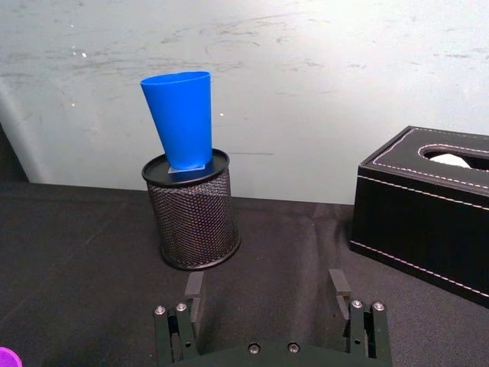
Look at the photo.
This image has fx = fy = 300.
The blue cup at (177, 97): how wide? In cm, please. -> approx. 5.0 cm
